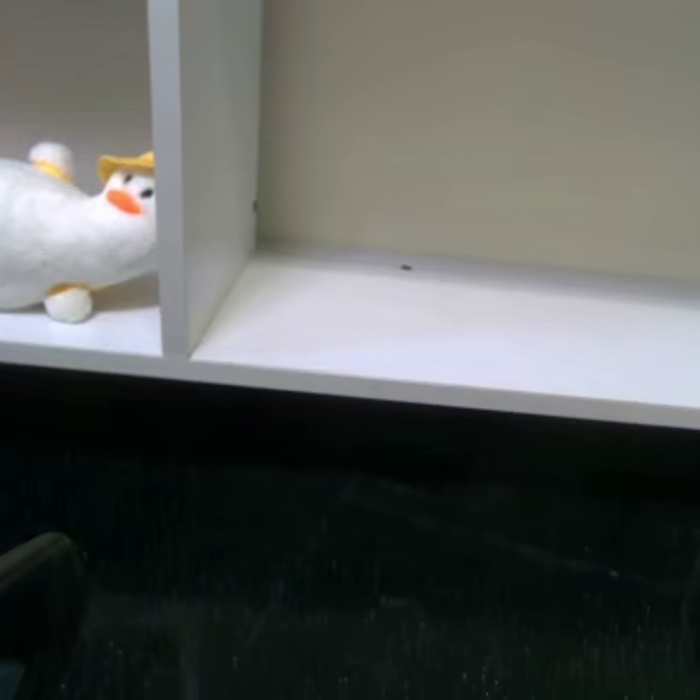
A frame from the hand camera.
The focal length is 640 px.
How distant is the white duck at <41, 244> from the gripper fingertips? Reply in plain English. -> 272 mm in a straight line.
